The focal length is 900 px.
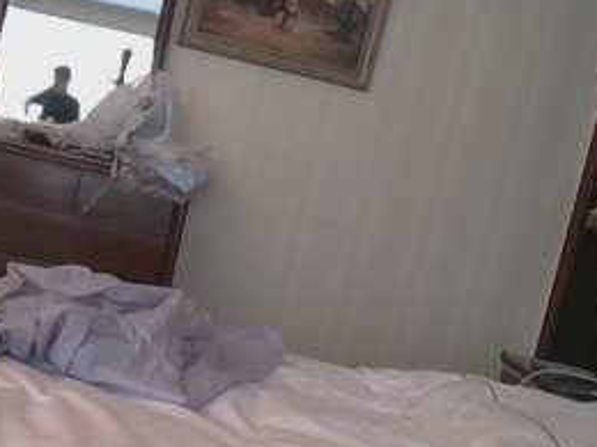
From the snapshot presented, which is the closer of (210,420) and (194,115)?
(210,420)

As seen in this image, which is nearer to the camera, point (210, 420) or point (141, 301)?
point (210, 420)

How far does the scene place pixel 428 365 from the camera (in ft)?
12.602

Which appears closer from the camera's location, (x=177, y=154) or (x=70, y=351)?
(x=70, y=351)

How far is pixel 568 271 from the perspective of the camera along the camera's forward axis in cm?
374.2

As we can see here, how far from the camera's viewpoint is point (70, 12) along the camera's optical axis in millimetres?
3579

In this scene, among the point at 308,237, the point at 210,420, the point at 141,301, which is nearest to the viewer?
the point at 210,420

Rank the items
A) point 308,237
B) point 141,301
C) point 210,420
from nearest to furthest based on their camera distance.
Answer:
point 210,420, point 141,301, point 308,237

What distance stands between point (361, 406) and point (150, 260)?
1804 millimetres

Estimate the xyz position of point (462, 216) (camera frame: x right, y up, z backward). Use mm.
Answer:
(678, 25, -3811)

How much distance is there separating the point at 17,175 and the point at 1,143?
12.6 centimetres

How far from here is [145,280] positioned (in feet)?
10.592

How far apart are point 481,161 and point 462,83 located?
32.9 centimetres

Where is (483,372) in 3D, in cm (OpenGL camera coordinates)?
(78.1, -63.7, -385.3)

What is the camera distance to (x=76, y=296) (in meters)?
1.348

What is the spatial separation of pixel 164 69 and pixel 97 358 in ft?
8.479

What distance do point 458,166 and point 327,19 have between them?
2.647 feet

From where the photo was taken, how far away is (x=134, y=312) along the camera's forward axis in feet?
4.429

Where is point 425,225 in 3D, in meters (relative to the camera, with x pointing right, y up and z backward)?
(0.526, -0.013, -3.801)

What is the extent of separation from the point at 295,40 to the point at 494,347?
153.4 centimetres

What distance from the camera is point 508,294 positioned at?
151.42 inches

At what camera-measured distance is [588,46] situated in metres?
3.807

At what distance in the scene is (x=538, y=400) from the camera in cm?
163.1
